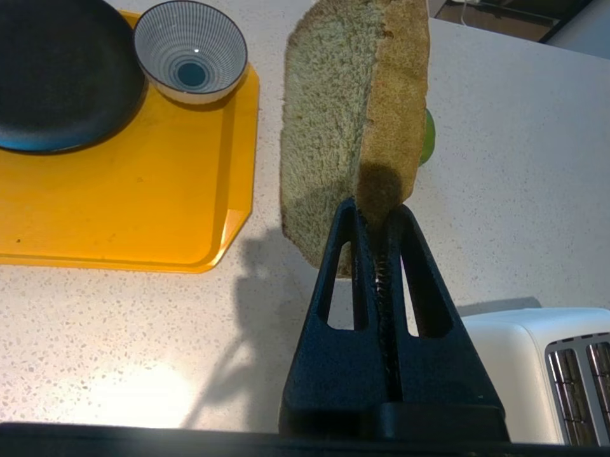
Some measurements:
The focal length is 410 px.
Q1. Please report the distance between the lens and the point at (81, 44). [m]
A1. about 0.465 m

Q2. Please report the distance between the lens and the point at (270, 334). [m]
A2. about 0.447 m

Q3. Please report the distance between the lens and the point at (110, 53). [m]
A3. about 0.467 m

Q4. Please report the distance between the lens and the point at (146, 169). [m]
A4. about 0.463 m

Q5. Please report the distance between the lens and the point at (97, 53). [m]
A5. about 0.466 m

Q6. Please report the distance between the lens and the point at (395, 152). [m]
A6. about 0.121 m

